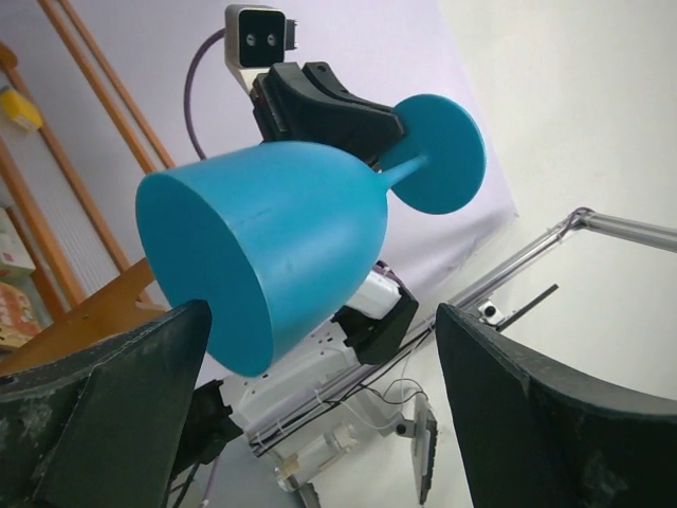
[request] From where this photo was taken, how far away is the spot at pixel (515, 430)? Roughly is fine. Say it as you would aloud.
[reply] Eight centimetres.
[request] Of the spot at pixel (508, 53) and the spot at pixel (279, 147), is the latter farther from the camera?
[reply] No.
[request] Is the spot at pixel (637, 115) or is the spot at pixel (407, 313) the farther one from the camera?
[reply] The spot at pixel (637, 115).
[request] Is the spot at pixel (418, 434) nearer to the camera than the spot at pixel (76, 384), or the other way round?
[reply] The spot at pixel (76, 384).
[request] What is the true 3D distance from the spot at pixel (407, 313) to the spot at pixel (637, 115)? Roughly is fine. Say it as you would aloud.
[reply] Ninety-six centimetres.
